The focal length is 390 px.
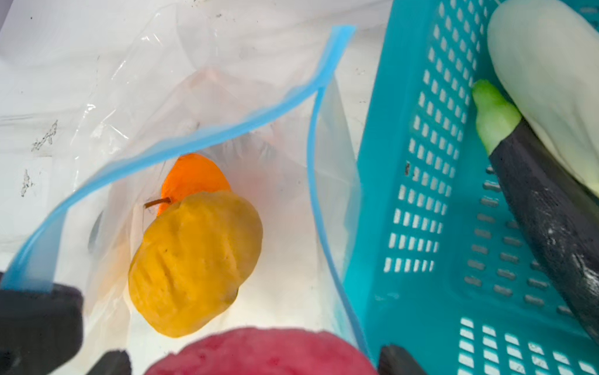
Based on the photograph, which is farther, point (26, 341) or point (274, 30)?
point (274, 30)

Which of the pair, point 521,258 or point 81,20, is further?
point 81,20

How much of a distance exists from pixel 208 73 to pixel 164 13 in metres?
0.089

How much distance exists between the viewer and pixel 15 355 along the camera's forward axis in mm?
89

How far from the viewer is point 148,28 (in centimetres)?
36.6

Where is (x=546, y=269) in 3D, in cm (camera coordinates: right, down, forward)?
(12.2, 3.7, 22.2)

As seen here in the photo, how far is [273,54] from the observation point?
317mm

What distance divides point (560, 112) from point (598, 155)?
0.080ft

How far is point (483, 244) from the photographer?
257 millimetres

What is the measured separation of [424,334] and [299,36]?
21.4 centimetres

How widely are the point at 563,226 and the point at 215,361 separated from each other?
0.198 metres

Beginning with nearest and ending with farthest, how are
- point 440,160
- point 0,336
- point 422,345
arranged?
point 0,336, point 422,345, point 440,160

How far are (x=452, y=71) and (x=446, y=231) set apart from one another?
0.295 ft

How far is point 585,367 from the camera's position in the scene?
8.68 inches

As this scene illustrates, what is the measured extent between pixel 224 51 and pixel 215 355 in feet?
0.979

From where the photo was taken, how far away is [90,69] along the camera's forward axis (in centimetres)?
39.1

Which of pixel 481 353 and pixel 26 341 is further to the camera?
pixel 481 353

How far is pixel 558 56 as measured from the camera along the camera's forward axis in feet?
0.671

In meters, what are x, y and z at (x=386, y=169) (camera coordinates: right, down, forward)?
(0.036, -0.008, 0.176)

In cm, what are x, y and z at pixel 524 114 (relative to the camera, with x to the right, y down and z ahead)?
(11.8, -3.8, 22.5)

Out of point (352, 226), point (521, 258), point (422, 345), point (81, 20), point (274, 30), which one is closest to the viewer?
point (352, 226)

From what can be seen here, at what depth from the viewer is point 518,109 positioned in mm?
232

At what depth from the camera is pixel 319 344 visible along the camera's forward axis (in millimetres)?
78
